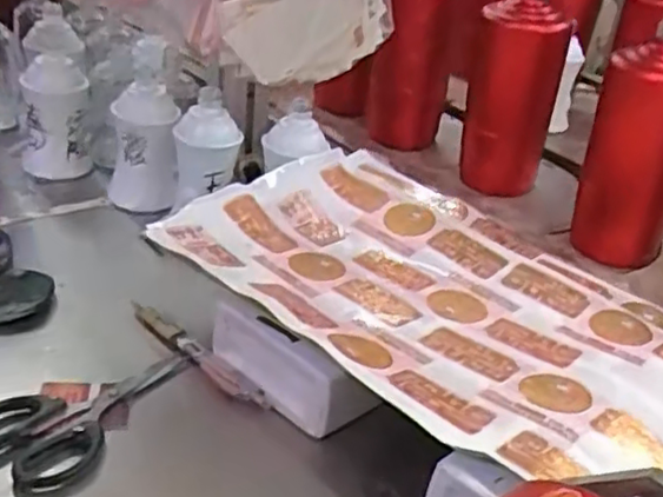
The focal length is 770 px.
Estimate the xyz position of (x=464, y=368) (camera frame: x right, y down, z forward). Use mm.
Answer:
(78, 70, 445)

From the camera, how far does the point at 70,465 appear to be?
16.54 inches

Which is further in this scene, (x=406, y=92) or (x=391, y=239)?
(x=406, y=92)

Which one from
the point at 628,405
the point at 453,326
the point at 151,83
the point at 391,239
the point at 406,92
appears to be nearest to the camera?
the point at 628,405

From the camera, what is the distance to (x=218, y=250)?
0.53 meters

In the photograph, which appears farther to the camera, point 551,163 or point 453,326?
point 551,163

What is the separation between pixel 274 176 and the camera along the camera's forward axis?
60.7 centimetres

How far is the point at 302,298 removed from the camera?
502 mm

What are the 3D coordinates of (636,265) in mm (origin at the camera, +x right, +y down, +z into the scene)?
(261, 14, 639)

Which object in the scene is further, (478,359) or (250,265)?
(250,265)

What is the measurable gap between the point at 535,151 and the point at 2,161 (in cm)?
50.0

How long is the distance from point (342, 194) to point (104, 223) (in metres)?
0.21

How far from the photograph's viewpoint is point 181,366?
0.51 meters

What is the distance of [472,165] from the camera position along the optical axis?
745 millimetres

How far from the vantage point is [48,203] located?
0.68 meters

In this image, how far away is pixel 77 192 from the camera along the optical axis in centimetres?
70.8

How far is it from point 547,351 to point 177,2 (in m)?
0.36

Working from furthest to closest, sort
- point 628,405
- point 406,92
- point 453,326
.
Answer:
1. point 406,92
2. point 453,326
3. point 628,405

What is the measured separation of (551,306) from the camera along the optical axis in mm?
515

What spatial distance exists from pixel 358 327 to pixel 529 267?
15.3 centimetres

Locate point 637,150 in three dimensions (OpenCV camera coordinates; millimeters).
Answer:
(245, -79, 600)

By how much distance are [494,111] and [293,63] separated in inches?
8.30

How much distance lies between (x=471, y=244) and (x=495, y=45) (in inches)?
8.71
